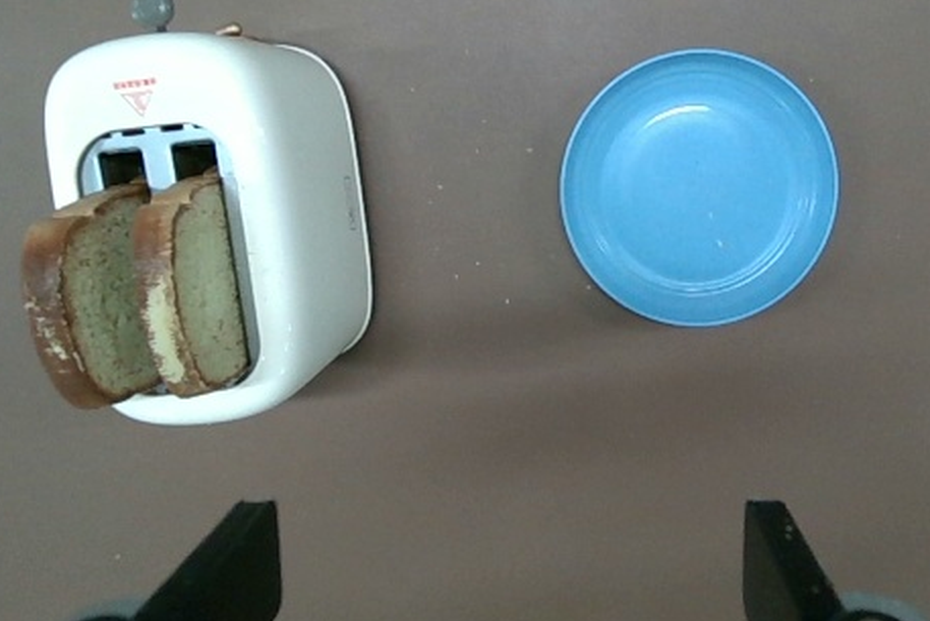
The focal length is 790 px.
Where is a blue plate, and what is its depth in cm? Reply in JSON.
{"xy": [701, 167], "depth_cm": 57.8}
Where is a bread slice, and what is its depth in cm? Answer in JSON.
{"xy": [80, 300], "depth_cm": 37.3}
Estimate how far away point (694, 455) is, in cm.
61.1
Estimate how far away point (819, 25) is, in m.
0.57
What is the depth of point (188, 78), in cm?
42.6
